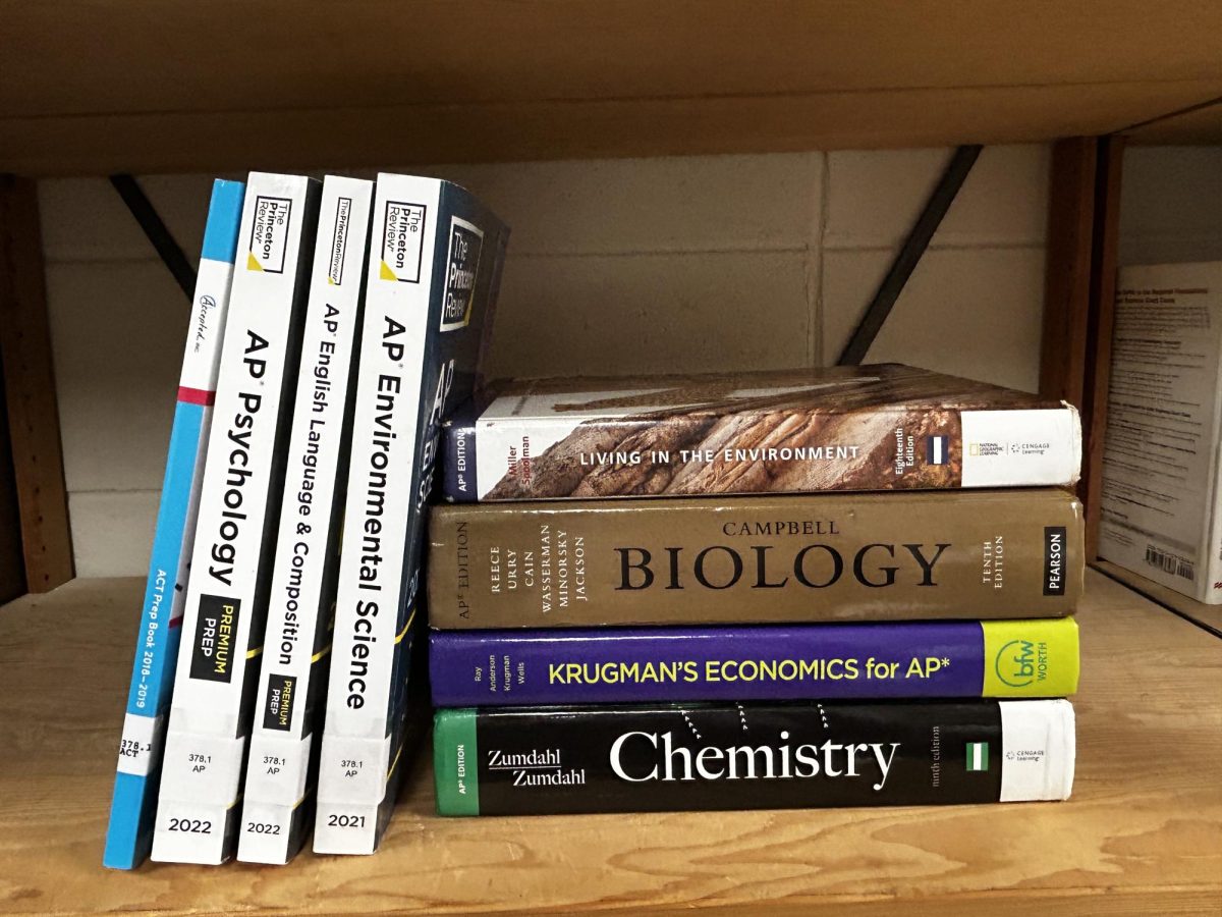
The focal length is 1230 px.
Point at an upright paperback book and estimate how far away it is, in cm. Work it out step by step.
Location: (236, 525)
Edges: (191, 862), (285, 177)
Size in the image = √((285 - 191)² + (862 - 177)²) = 691 px
Physical size ≈ 28.0 cm
Distance from the camera = focal length × physical size / size in the image = 1230 × 28.0 / 691 = 49.8 cm
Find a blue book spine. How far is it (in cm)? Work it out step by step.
Location: (171, 542)
Edges: (122, 864), (230, 184)
Size in the image = √((230 - 122)² + (864 - 184)²) = 689 px
Physical size ≈ 27.8 cm
Distance from the camera = focal length × physical size / size in the image = 1230 × 27.8 / 689 = 49.6 cm
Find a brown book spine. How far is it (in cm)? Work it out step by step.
Location: (757, 557)
Edges: (429, 568), (1079, 552)
Size in the image = √((1079 - 429)² + (568 - 552)²) = 650 px
Physical size ≈ 27.6 cm
Distance from the camera = focal length × physical size / size in the image = 1230 × 27.6 / 650 = 52.2 cm
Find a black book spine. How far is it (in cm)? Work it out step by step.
Location: (746, 754)
Edges: (439, 764), (1069, 750)
Size in the image = √((1069 - 439)² + (764 - 750)²) = 630 px
Physical size ≈ 27.2 cm
Distance from the camera = focal length × physical size / size in the image = 1230 × 27.2 / 630 = 53.1 cm
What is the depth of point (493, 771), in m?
0.529
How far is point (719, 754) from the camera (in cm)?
53.0
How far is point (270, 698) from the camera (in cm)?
50.2
